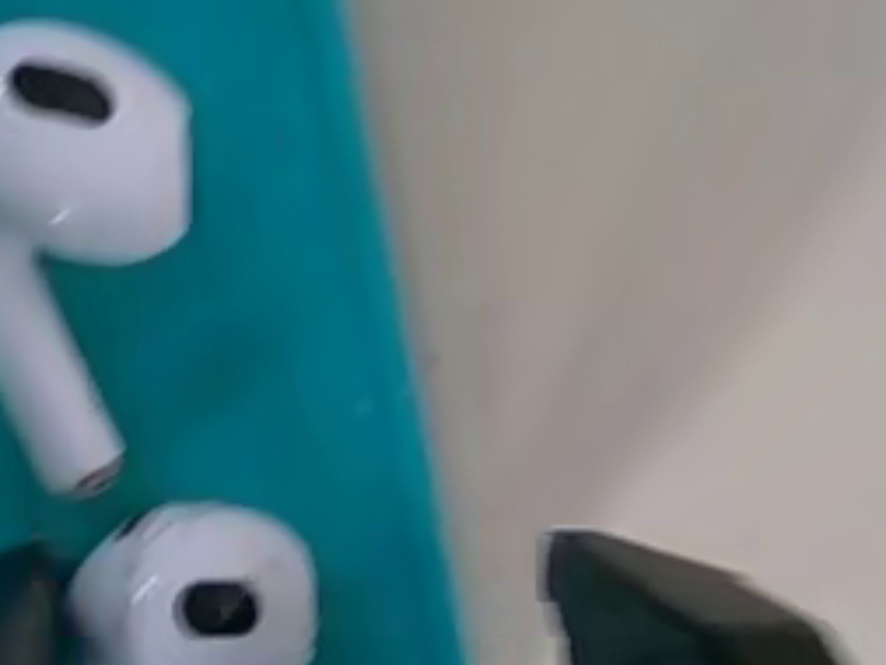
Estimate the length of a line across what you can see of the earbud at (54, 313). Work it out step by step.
Actual size: about 3.6 cm
Edges: (54, 26), (54, 491)
Size in the image = 491 - 26 = 465 px
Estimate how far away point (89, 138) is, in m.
0.097
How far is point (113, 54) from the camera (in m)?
0.102
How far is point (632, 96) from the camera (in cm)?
11.9
